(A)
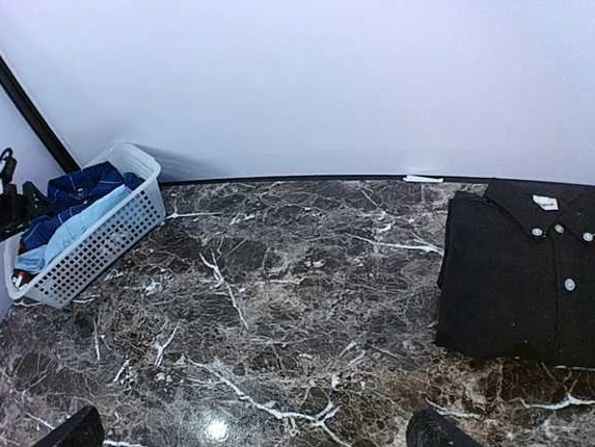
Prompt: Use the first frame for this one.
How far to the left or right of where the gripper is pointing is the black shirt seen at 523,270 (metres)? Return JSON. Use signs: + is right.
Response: {"right_m": 0.267}

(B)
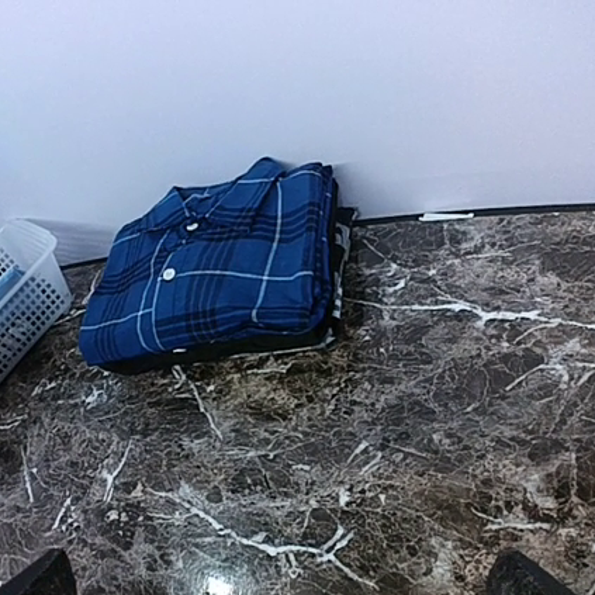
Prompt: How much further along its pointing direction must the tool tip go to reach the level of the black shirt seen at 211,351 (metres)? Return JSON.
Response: {"result_m": 0.340}

